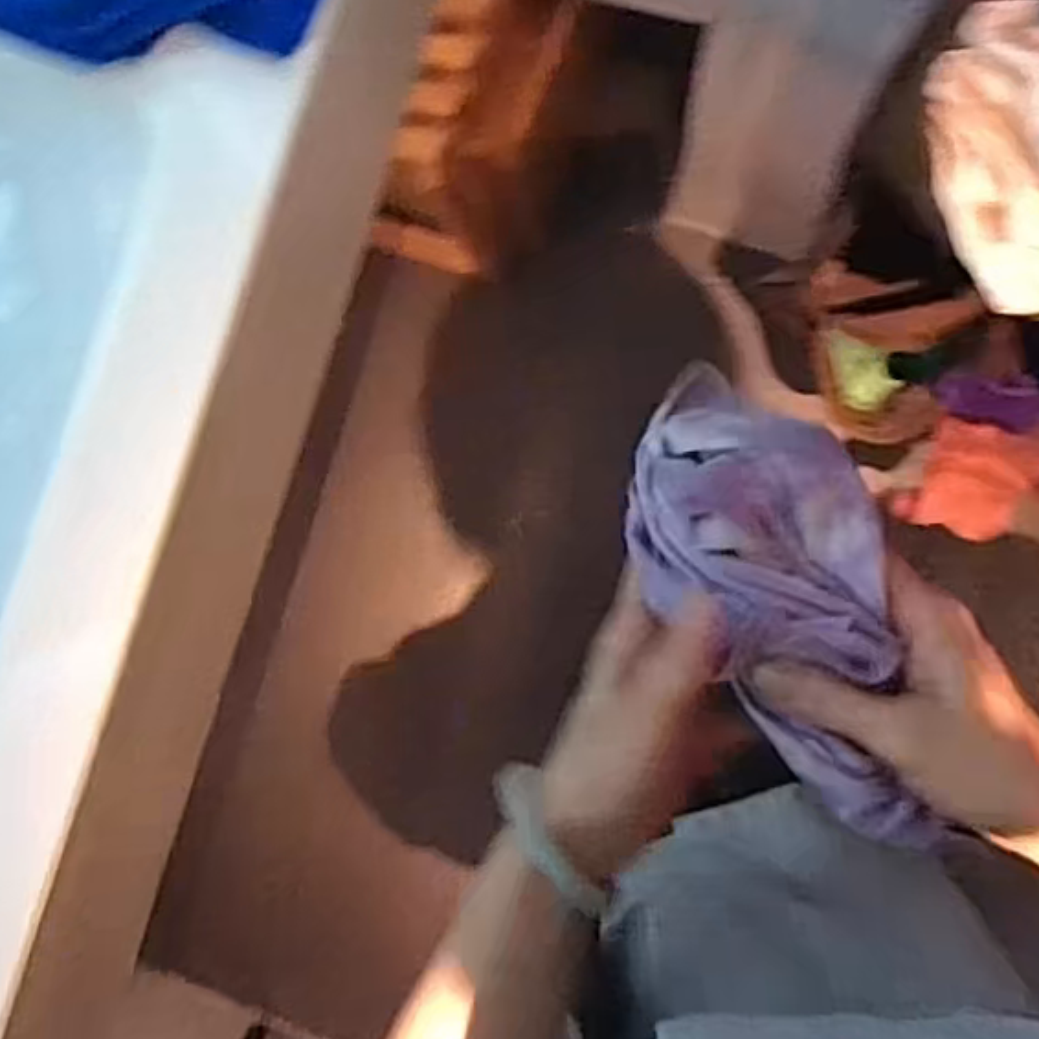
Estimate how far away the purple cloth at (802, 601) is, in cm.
42.4
